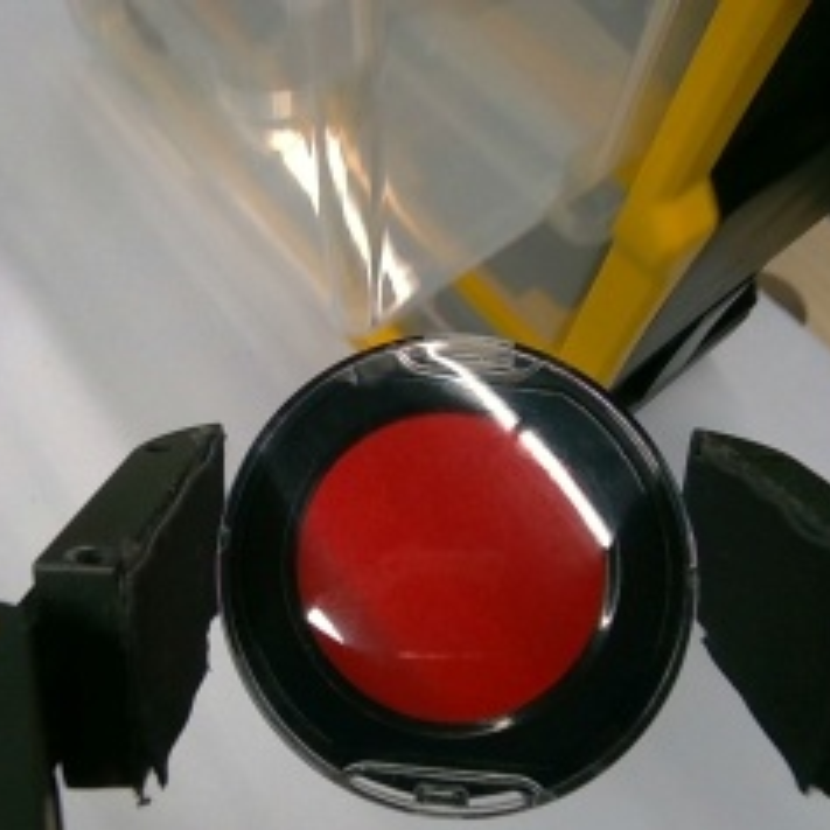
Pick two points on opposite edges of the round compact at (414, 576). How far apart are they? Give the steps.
Actual span ≈ 5.0 cm
Opposite edges: (222, 576), (691, 576)
Span in the image = 691 - 222 = 469 px
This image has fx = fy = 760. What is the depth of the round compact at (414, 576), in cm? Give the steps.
Distance = focal length · actual span / span in the image = 760 · 5.0 / 469 = 8.1 cm
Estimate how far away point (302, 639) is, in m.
0.080
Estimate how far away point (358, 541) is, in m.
0.083
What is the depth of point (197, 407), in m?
0.379
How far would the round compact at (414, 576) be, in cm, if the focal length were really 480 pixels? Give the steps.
Distance = focal length · actual span / span in the image = 480 · 5.0 / 469 = 5.1 cm
